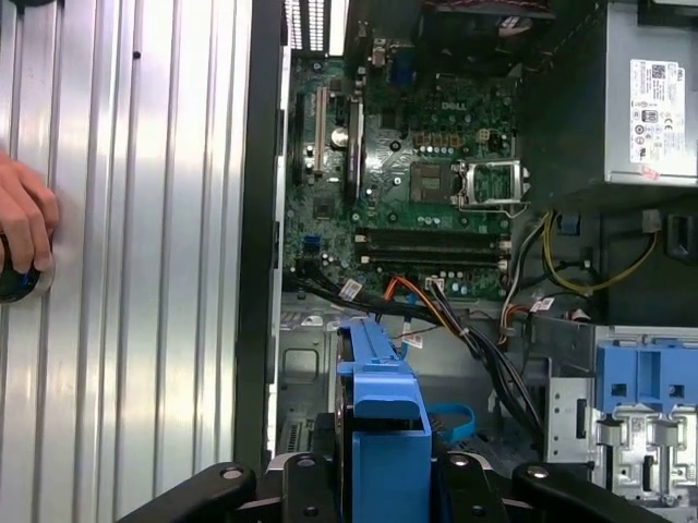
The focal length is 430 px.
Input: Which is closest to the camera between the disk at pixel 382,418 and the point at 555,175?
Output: The disk at pixel 382,418.
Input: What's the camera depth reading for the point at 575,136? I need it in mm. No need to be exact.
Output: ~355 millimeters.
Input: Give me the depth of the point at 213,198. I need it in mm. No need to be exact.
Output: ~456 millimeters.
